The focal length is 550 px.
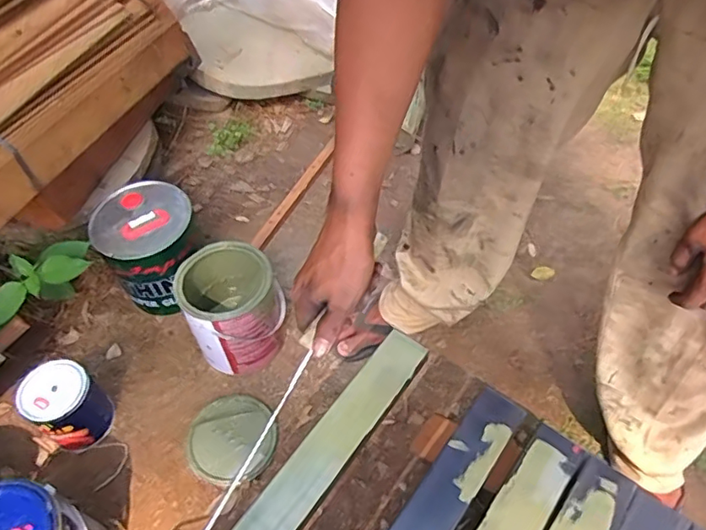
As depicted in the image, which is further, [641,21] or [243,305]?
[243,305]

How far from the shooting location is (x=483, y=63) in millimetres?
597

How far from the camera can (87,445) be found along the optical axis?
3.098 ft

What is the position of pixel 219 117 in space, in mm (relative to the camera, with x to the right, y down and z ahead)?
(-346, -382, 1427)

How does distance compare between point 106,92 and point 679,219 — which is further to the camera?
point 106,92

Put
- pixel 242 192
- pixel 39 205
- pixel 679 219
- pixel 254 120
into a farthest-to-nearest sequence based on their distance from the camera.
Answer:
pixel 254 120 → pixel 242 192 → pixel 39 205 → pixel 679 219

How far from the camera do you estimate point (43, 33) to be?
1022mm

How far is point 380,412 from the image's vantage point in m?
0.69

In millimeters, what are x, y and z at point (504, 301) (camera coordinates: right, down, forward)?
(306, 74, 1108)

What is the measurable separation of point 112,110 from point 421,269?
0.66 metres

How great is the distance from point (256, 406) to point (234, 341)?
5.67 inches

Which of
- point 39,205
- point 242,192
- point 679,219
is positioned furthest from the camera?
point 242,192

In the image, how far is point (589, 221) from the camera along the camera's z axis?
1257 mm

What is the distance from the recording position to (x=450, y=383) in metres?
1.00

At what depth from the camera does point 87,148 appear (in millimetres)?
1010

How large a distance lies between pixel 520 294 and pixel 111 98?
886 millimetres

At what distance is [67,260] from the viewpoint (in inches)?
38.64

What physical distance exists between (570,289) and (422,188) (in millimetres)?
543

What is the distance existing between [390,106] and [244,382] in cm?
69.9

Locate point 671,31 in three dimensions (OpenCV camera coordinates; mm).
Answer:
(288, -211, 497)

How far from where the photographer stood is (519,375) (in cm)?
100.6

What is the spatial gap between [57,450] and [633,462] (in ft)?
3.05

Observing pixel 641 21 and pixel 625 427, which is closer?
pixel 641 21
